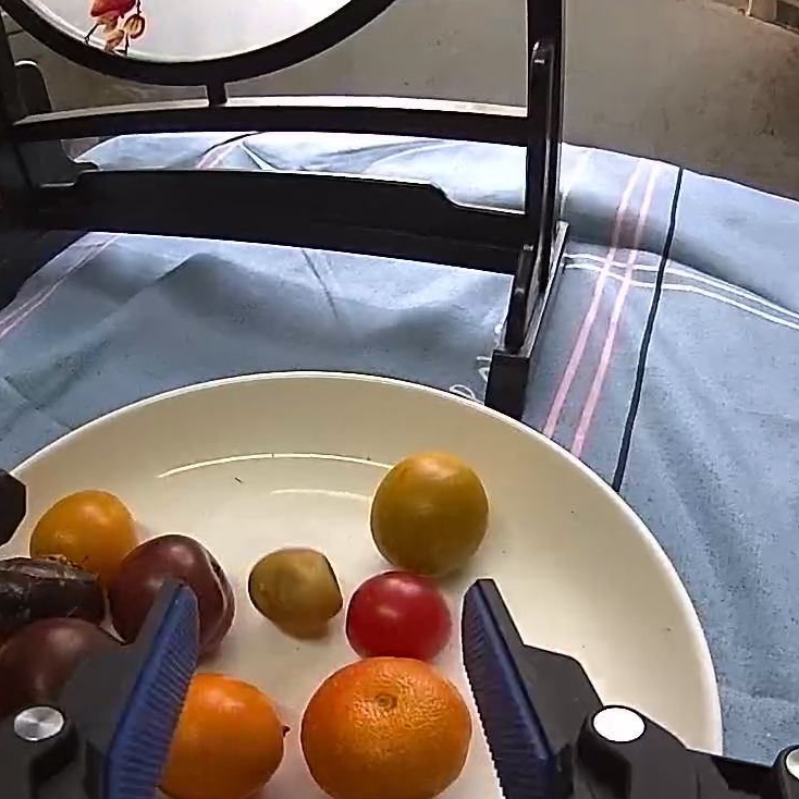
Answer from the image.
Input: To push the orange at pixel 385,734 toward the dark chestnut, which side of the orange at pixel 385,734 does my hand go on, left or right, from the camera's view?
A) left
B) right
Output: B
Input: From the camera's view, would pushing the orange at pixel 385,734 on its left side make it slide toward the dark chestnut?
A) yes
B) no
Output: B
